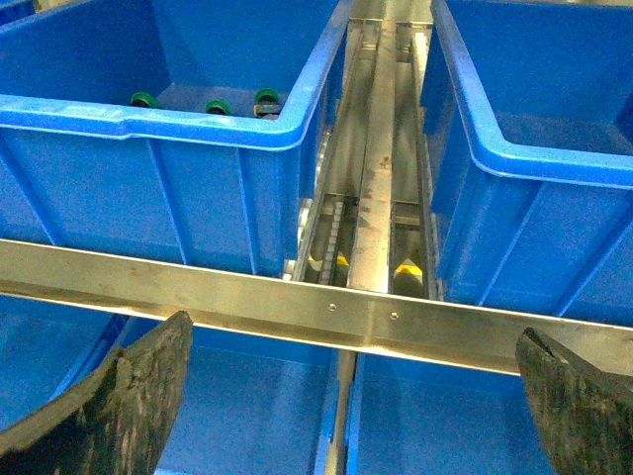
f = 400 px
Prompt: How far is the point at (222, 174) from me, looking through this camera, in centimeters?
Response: Depth: 29.0 centimeters.

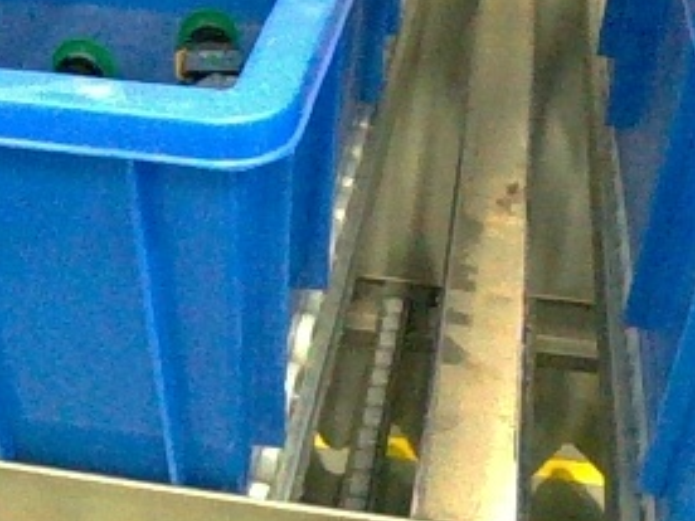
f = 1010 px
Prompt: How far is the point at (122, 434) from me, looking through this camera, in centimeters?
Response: Depth: 34.8 centimeters.

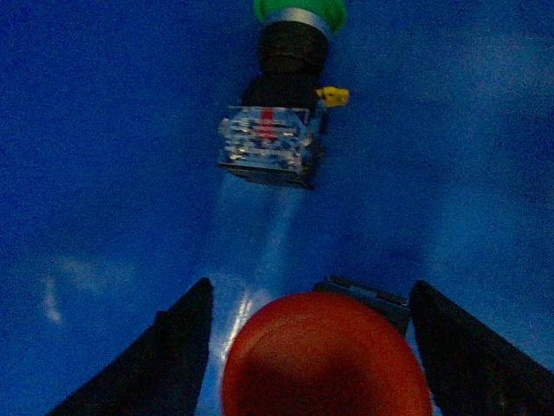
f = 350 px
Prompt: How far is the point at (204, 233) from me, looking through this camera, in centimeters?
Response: Depth: 16.3 centimeters.

